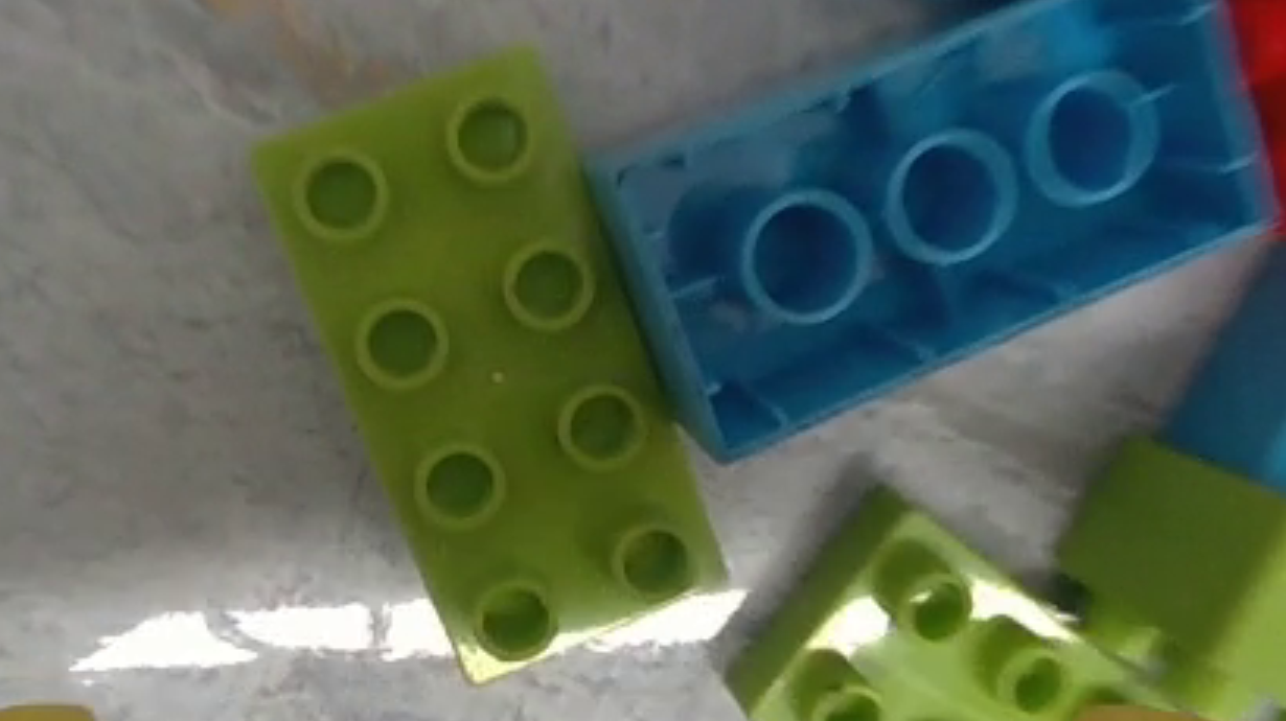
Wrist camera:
Is the gripper opening of 2 inches too narrow to fit around the lime brick @ (484, 358)?
=> No.
left or right: which way does the blue brick @ (939, 202) go to reach the lime brick @ (484, 358)?
=> Left.
Vertically in the frame, which direction is the lime brick @ (484, 358) from the blue brick @ (939, 202): down or up?
=> Down.
